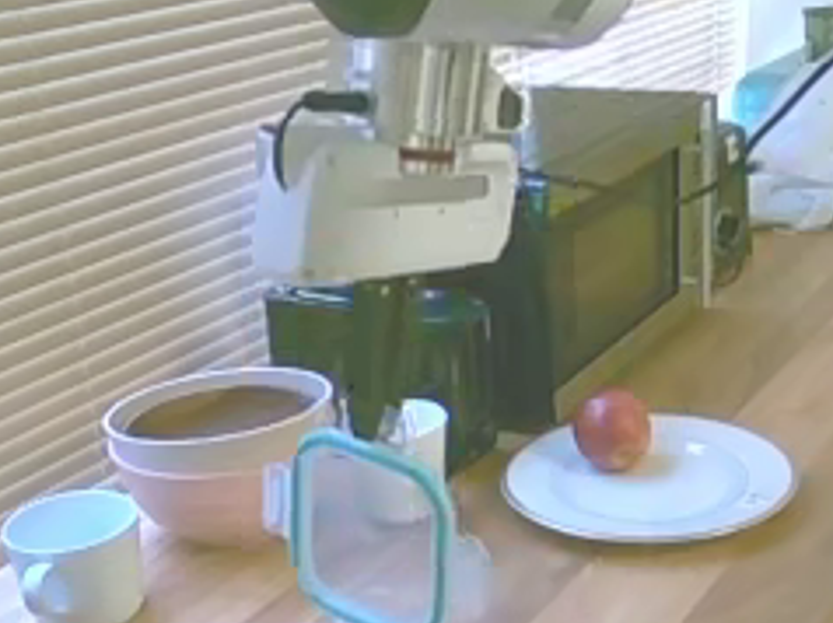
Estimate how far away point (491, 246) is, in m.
0.836
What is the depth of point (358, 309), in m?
0.786
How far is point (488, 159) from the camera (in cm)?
80.0
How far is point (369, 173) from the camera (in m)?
0.724
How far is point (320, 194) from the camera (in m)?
0.693
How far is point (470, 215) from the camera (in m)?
0.808
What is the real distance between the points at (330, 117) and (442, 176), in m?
0.090
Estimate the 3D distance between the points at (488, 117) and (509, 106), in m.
0.033
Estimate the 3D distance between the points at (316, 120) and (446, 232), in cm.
12.1
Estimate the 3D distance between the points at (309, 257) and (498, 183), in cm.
17.1
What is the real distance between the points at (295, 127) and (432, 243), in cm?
12.4
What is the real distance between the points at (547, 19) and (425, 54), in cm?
8.8
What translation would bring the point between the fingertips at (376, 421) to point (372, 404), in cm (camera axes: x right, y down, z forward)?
-0.1, -0.9, -1.3
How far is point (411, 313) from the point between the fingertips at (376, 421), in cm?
6.9
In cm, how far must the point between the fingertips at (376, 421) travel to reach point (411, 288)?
8.3
